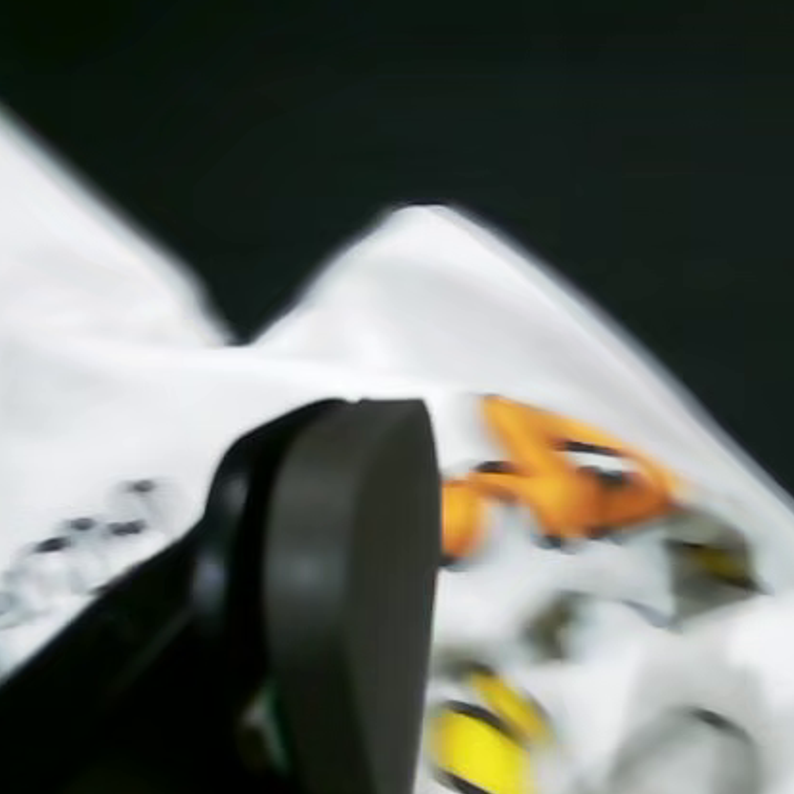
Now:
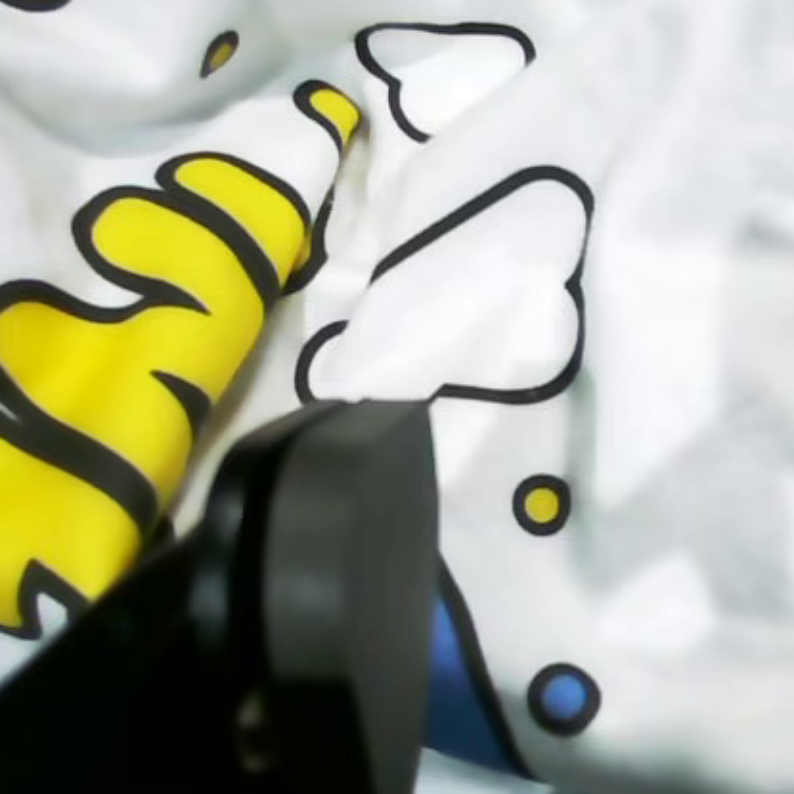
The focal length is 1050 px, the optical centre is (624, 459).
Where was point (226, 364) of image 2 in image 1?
hidden
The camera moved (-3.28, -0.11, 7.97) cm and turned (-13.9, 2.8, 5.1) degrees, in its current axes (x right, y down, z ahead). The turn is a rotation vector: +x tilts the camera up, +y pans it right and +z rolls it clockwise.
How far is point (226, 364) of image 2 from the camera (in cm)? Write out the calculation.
In image 1: hidden, so can't triangulate
Depth by eye ≈ 18.8 cm
